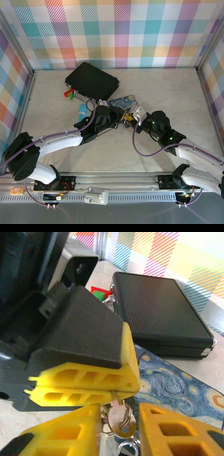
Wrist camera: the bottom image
Tell me how far it is between the small silvery key near (122, 418) and the spot at (20, 432).
a: 13.8 cm
b: 8.4 cm
c: 22.6 cm
d: 37.0 cm
-> c
Tell me how far it is between the spot at (23, 433) and the spot at (7, 422).
a: 44.5 cm
b: 13.6 cm
c: 80.5 cm
d: 24.6 cm
-> d
Tell me how far it is between the spot at (199, 319) and the spot at (39, 407).
a: 42.4 cm
b: 16.0 cm
c: 26.1 cm
d: 69.0 cm
-> a
Tell me how far it is between the spot at (104, 293) and the spot at (172, 306).
a: 10.7 cm
b: 31.9 cm
c: 55.1 cm
d: 18.5 cm
-> d
distance from camera to the small silvery key near (122, 418)?
a: 15.3 cm
b: 24.1 cm
c: 6.2 cm
d: 9.7 cm
-> d
